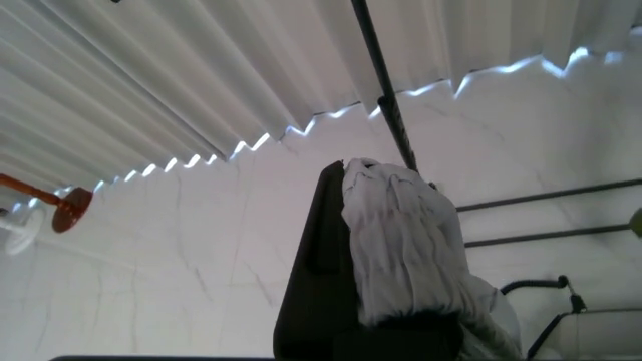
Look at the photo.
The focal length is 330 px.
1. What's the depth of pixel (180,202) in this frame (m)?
around 1.94 m
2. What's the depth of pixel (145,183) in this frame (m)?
around 2.18 m
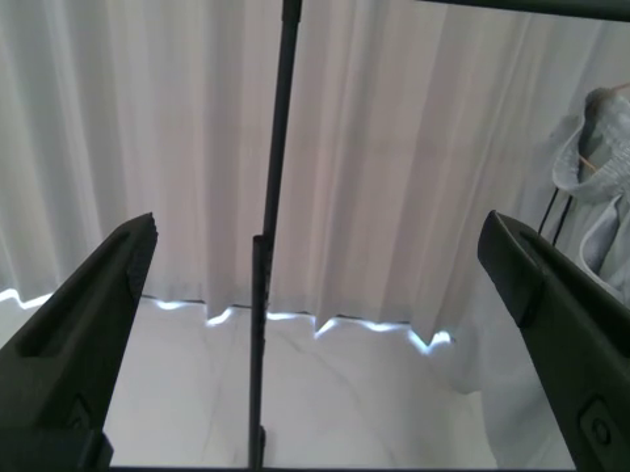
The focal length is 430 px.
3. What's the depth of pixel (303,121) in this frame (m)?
around 1.33 m
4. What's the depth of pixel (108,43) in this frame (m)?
around 1.17 m
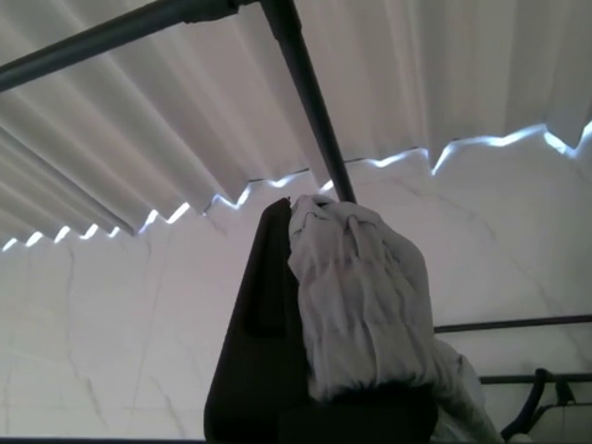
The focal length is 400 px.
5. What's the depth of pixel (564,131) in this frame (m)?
around 1.33 m
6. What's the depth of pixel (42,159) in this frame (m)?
around 1.37 m
